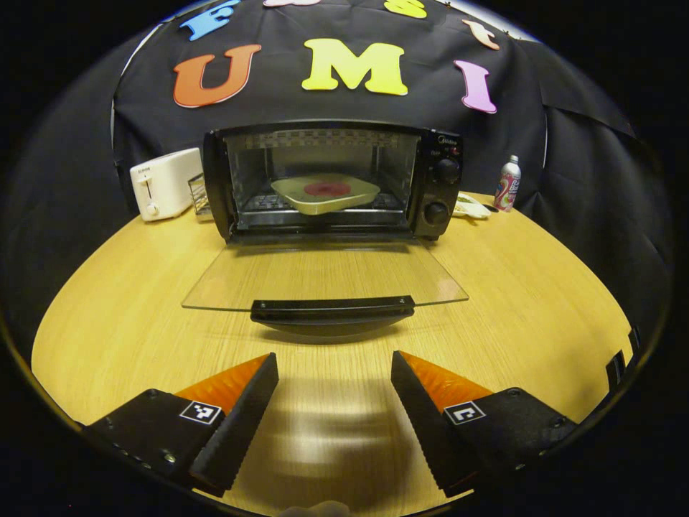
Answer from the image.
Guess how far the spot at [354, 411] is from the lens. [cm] It's about 13.2cm away.
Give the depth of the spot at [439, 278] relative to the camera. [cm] Looks like 26.3cm.
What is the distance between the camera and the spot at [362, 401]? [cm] 14.0cm.
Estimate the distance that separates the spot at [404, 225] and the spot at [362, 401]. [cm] Somewhere around 25.0cm.
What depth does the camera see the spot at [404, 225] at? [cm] About 30.7cm.
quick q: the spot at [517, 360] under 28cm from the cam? yes
